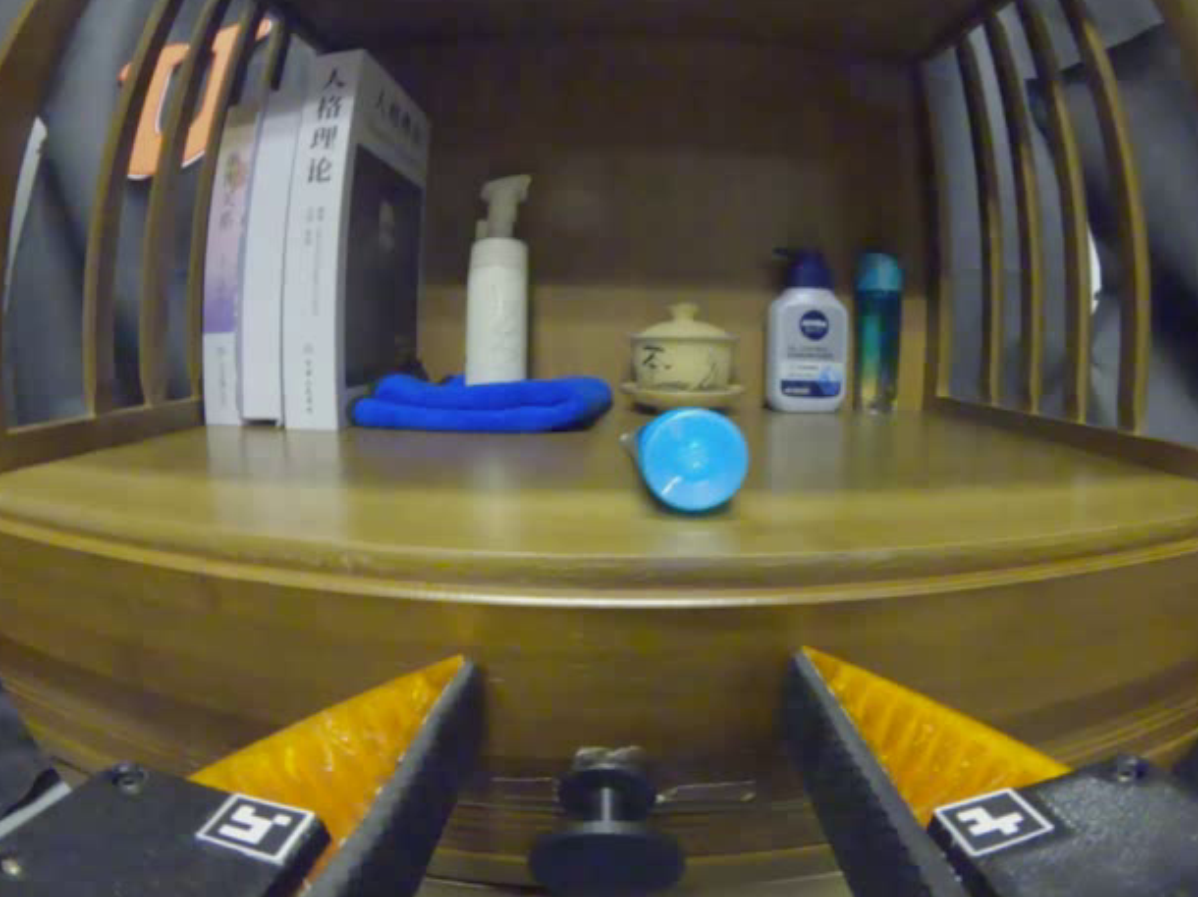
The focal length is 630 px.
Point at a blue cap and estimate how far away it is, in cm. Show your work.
Pixel: (688, 446)
Opposite edges: (637, 460), (747, 460)
Apparent size = 747 - 637 = 110 px
Physical size ≈ 3.2 cm
Distance from the camera = focal length · physical size / apparent size = 630 · 3.2 / 110 = 18.3 cm
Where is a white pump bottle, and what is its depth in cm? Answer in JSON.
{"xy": [497, 260], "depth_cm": 42.2}
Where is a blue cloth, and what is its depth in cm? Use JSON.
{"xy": [513, 407], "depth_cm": 34.4}
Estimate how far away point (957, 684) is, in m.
0.142
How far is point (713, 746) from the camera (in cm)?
14.1
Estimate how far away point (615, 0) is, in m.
0.376
